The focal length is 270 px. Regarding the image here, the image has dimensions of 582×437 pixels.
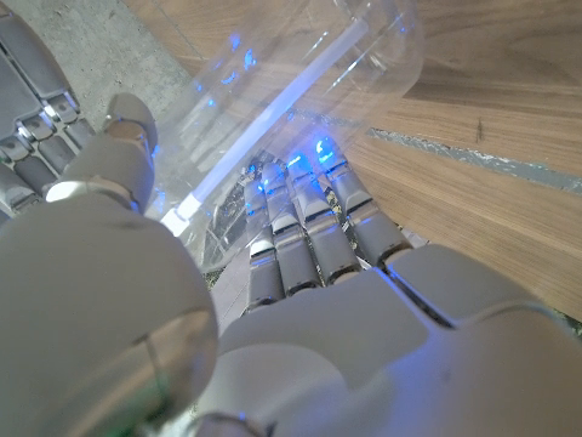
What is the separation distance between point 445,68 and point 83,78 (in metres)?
0.772

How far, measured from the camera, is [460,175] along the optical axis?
0.267m

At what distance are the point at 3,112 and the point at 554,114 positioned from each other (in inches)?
13.70

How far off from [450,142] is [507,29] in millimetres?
106

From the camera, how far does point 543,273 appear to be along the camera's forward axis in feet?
0.991

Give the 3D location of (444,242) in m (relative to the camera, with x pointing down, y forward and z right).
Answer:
(0.035, 0.433, 0.247)

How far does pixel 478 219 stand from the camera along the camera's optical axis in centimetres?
30.9

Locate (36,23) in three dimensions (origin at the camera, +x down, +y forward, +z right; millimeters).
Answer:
(-367, 574, -521)

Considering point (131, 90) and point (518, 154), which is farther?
point (131, 90)

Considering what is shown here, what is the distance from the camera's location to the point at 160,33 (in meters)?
0.626

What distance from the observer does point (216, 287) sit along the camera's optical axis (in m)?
0.773

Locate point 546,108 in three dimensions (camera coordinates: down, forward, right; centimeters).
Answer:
(-5.9, 16.0, 15.1)

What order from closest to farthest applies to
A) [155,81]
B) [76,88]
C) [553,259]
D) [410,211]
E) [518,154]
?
[518,154] < [553,259] < [410,211] < [76,88] < [155,81]

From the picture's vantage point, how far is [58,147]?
0.216 meters

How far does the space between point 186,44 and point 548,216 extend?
633 millimetres

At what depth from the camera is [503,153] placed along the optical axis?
0.685 ft

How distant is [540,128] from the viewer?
17.2 centimetres

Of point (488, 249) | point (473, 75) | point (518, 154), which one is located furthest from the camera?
point (488, 249)

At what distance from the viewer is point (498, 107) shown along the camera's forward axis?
7.11 inches

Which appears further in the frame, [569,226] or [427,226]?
[427,226]

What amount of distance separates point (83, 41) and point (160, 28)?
0.188m

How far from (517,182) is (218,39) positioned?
420 millimetres

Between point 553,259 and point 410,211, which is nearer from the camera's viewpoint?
point 553,259
